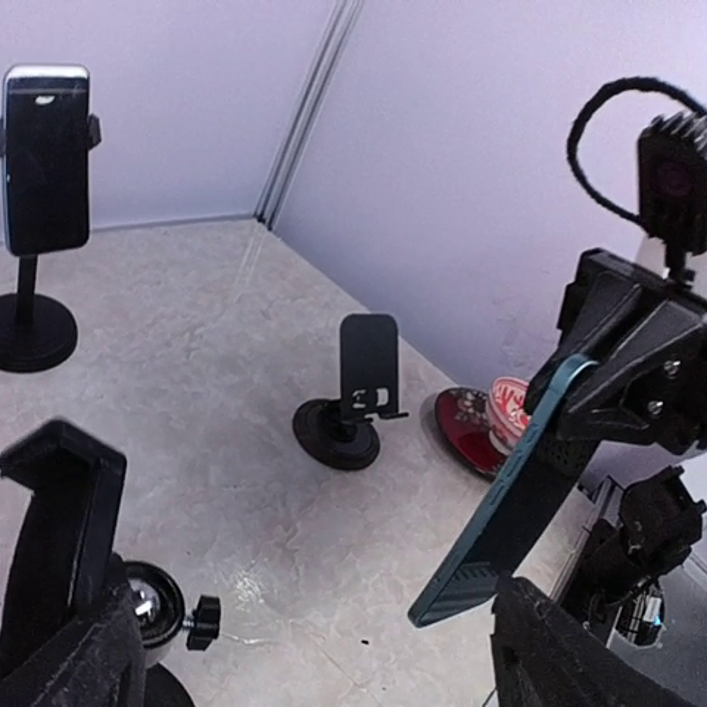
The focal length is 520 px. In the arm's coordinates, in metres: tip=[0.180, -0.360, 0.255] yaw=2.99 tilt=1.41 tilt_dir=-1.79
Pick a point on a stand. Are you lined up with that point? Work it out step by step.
Stand: at (333, 448)
Where the gripper would land if lowered straight down: below the picture
Gap right in the picture ≈ 0.118 m
Gap up in the picture ≈ 0.302 m
Picture right, in the arm's axes = (cos(yaw), sin(yaw)) = (cos(2.99), sin(2.99)) = (-0.989, 0.151)
Picture up, in the arm's axes = (-sin(yaw), cos(yaw)) = (-0.151, -0.989)
Move = gap right × picture right + gap up × picture up = 0.118 × (-0.989, 0.151) + 0.302 × (-0.151, -0.989) = (-0.162, -0.281) m
Target = tip + move = (0.180, -0.360) + (-0.162, -0.281) = (0.018, -0.641) m
Distance to move = √((-0.162)² + (-0.281)²) = 0.324 m
Lined up (within 0.02 m)? 0.324 ≥ 0.02, so no
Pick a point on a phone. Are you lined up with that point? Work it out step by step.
Phone: at (46, 99)
Where the gripper would land if lowered straight down: below the picture
Gap right in the picture ≈ -0.202 m
Gap up in the picture ≈ 0.321 m
Picture right, in the arm's axes = (cos(yaw), sin(yaw)) = (cos(2.99), sin(2.99)) = (-0.989, 0.151)
Picture up, in the arm's axes = (-sin(yaw), cos(yaw)) = (-0.151, -0.989)
Move = gap right × picture right + gap up × picture up = -0.202 × (-0.989, 0.151) + 0.321 × (-0.151, -0.989) = (0.151, -0.348) m
Target = tip + move = (0.180, -0.360) + (0.151, -0.348) = (0.331, -0.708) m
Distance to move = √(0.151² + (-0.348)²) = 0.379 m
Lined up (within 0.02 m)? 0.379 ≥ 0.02, so no
